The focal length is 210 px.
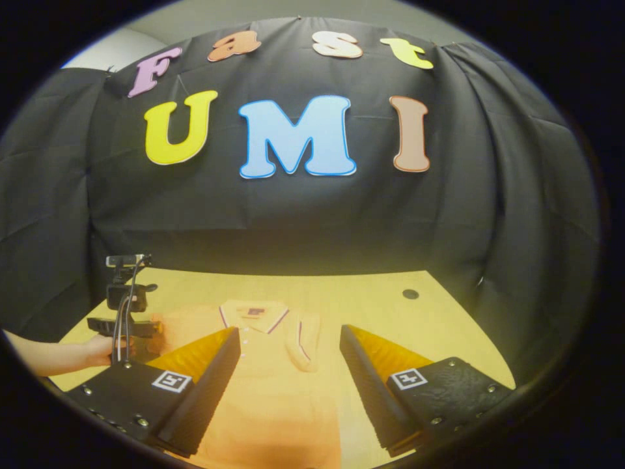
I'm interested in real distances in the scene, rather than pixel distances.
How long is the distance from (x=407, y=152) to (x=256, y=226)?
0.588 m

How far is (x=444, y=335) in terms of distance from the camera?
0.381m

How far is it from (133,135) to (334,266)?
1016 millimetres

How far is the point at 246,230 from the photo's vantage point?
2.162ft

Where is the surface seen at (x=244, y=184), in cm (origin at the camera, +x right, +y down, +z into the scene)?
(-21.3, -18.4, 62.2)

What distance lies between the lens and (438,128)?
1.892ft

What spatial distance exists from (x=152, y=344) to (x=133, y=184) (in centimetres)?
67.8

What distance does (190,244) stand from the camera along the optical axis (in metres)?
0.658

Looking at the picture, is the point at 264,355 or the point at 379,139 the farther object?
the point at 379,139

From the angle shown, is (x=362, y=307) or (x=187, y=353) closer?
(x=187, y=353)

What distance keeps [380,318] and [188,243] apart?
683 millimetres

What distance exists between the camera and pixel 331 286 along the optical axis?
2.091 feet

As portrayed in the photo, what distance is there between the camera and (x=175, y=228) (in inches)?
25.14

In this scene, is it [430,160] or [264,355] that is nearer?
[264,355]

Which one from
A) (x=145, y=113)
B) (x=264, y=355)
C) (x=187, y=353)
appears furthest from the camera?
(x=145, y=113)

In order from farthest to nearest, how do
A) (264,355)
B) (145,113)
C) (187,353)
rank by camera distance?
(145,113) → (264,355) → (187,353)

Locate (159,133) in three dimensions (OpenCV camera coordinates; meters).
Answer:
(-0.554, -0.441, 0.535)

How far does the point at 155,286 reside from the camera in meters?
0.539

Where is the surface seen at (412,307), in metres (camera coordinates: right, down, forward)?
(0.291, 0.229, 0.513)

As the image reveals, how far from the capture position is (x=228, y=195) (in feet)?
2.059

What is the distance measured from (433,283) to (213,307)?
0.715 meters

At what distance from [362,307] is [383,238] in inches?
11.28

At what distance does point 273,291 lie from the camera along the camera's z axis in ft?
1.964
